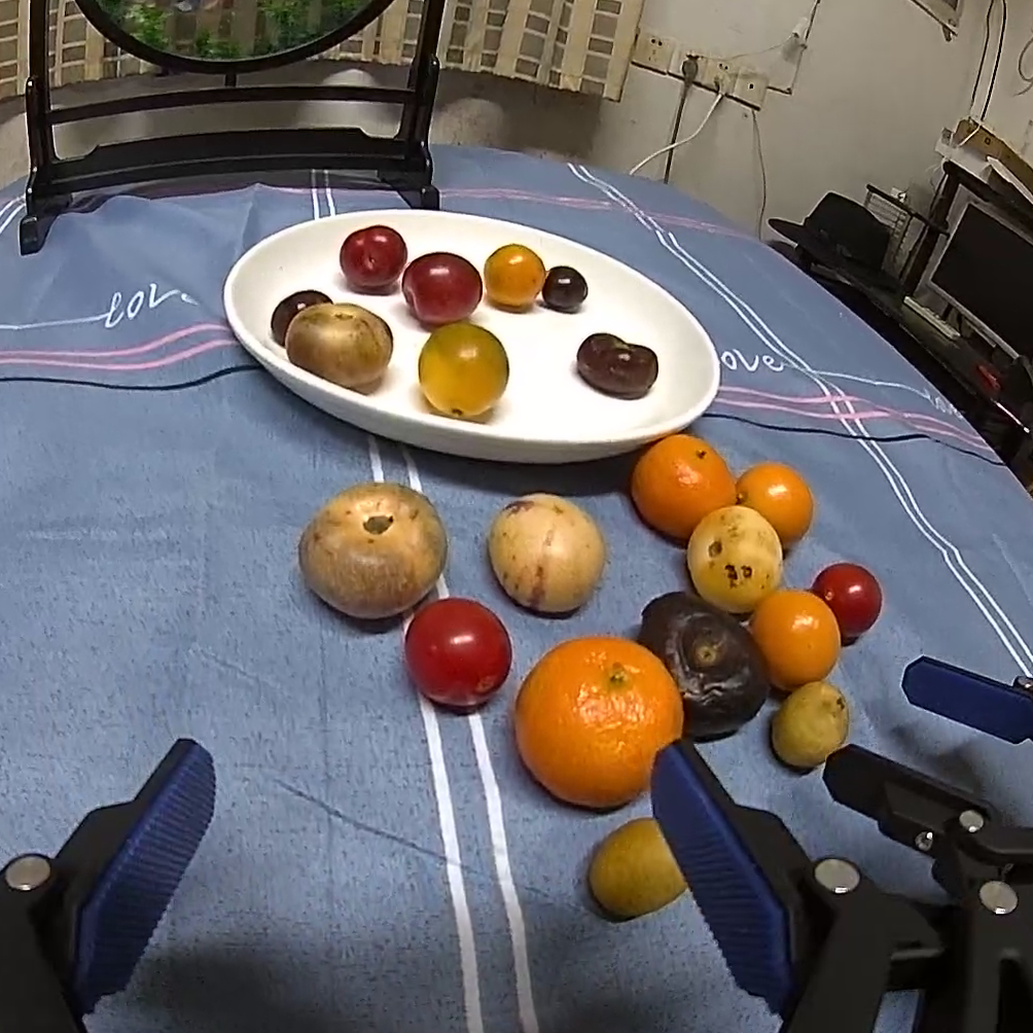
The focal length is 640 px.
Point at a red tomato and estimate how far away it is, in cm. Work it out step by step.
Pixel: (456, 638)
Endpoints: (458, 599), (458, 706)
Span in the image = 706 − 599 = 107 px
True span ≈ 2.9 cm
Distance = focal length × true span ÷ span in the image = 640 × 2.9 ÷ 107 = 17.3 cm
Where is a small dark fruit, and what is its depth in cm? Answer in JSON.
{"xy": [289, 304], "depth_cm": 27.0}
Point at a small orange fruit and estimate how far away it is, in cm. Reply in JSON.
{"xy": [598, 708], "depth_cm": 14.7}
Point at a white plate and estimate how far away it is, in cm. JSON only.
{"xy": [553, 392], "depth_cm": 29.3}
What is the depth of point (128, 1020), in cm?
10.8
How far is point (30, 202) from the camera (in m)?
0.366
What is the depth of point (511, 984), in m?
0.129
